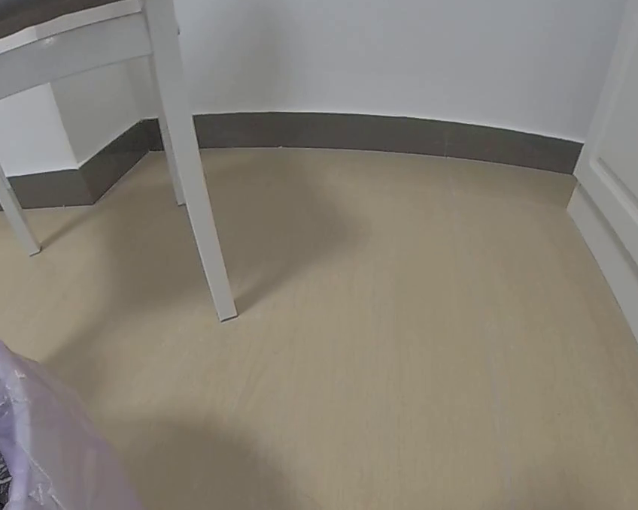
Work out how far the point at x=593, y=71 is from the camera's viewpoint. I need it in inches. 30.5
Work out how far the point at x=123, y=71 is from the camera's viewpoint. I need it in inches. 36.3
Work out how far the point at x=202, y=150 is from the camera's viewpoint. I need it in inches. 41.1
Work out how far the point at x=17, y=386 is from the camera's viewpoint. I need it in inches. 6.9
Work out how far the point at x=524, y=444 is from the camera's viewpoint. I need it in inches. 14.4
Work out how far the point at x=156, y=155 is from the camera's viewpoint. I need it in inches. 41.2
